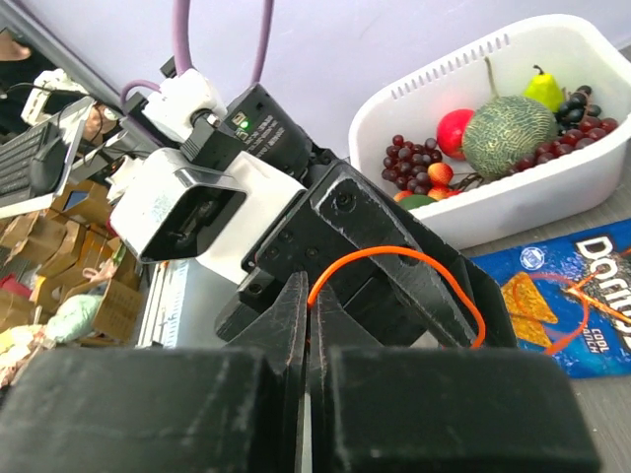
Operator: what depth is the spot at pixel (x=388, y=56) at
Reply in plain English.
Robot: The range from the camera to the spot at pixel (x=388, y=56) is 0.660 meters.
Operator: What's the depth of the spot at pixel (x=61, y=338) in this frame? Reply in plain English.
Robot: The distance between the lens and the spot at pixel (x=61, y=338) is 1.956 meters.
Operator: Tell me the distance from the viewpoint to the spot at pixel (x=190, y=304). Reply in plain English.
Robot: The estimated depth of the spot at pixel (x=190, y=304) from the camera is 0.817 meters.
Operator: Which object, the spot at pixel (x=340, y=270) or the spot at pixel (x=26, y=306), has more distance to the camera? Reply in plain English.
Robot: For the spot at pixel (x=340, y=270) versus the spot at pixel (x=26, y=306), the deeper object is the spot at pixel (x=26, y=306).
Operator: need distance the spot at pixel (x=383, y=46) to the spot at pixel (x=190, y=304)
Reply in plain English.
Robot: The spot at pixel (x=383, y=46) and the spot at pixel (x=190, y=304) are 0.622 meters apart.
